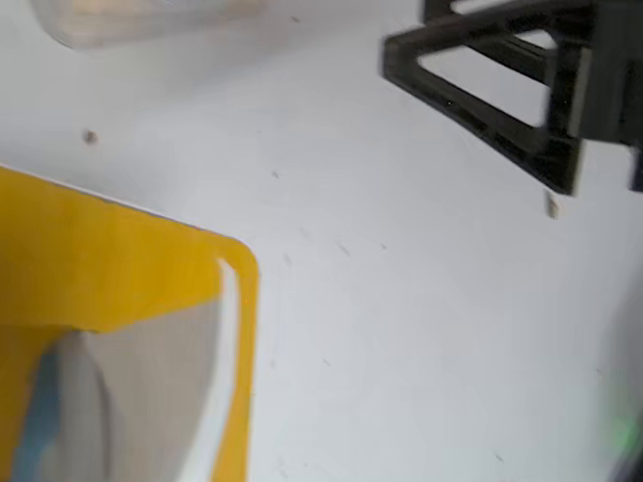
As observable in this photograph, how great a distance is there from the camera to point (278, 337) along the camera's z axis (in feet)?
1.252

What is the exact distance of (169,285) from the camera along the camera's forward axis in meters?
0.247

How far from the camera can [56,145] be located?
33.4 cm

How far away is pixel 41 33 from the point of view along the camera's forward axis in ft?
1.142

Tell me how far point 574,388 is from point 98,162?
0.372m

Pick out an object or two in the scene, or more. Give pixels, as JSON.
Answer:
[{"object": "tissue paper", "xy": [135, 434]}]

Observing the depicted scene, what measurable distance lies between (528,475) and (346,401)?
14.5 cm

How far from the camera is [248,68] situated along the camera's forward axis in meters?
0.429

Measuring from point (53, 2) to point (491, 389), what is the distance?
0.363 m

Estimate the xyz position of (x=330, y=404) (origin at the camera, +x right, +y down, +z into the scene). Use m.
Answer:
(0.001, 0.084, 0.388)

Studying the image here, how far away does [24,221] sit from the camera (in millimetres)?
221

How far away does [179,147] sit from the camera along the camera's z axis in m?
0.380

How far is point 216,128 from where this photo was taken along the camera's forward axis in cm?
39.9

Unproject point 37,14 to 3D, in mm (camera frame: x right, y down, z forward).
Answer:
(-167, -123, 349)

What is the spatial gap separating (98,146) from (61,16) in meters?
0.076
